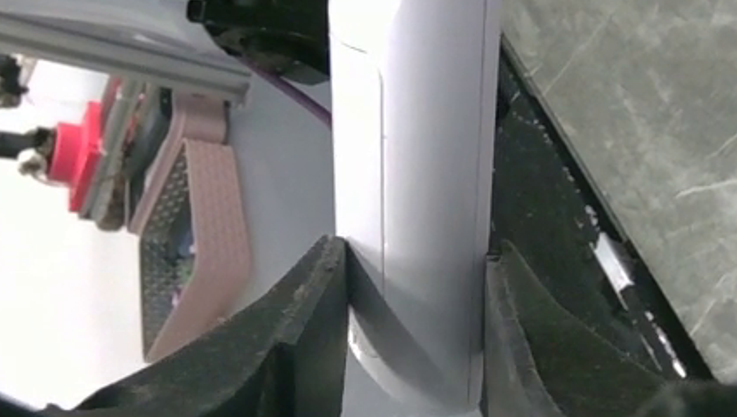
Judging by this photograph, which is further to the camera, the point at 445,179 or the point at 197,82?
the point at 197,82

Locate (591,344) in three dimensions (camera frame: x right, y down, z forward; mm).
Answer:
(27, 16, 89)

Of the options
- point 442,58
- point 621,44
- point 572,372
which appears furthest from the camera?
point 621,44

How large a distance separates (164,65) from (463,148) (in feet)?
2.168

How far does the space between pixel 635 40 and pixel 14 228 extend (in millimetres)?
3267

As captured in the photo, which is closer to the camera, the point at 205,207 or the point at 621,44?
the point at 621,44

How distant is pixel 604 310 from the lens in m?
0.335

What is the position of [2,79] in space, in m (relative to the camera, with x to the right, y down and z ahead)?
(-0.612, -0.221, 1.322)

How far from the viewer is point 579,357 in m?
0.085

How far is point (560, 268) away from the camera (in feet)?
1.188

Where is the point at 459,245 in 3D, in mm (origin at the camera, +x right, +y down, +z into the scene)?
(16, 6, 131)

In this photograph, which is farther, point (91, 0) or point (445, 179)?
point (91, 0)

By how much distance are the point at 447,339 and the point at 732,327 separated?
18.9 centimetres

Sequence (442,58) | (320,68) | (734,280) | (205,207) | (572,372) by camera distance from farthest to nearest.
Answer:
(205,207)
(320,68)
(734,280)
(442,58)
(572,372)

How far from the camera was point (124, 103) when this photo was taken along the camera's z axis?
131.8 centimetres

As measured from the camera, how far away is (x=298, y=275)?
0.122 meters

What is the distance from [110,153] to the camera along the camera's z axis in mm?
1399

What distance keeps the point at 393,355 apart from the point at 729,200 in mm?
202

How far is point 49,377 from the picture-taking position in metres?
3.045

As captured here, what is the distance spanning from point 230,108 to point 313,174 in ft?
0.860

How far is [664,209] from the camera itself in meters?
0.313

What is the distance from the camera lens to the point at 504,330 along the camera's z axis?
0.313 ft

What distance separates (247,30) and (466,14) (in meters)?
0.302
